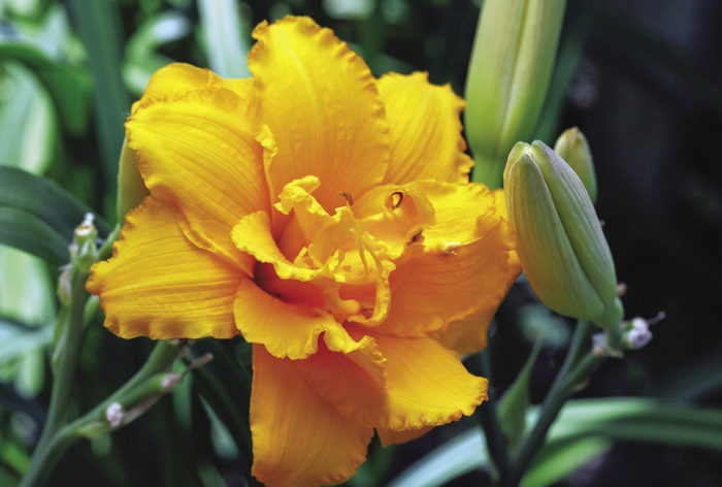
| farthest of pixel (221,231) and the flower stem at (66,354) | The flower stem at (66,354) |
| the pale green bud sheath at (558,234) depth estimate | 25cm |
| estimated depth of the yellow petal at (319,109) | 25cm |
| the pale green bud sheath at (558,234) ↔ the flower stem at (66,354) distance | 14cm |
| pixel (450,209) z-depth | 25cm |
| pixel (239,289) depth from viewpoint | 23cm |
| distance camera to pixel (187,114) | 24cm |
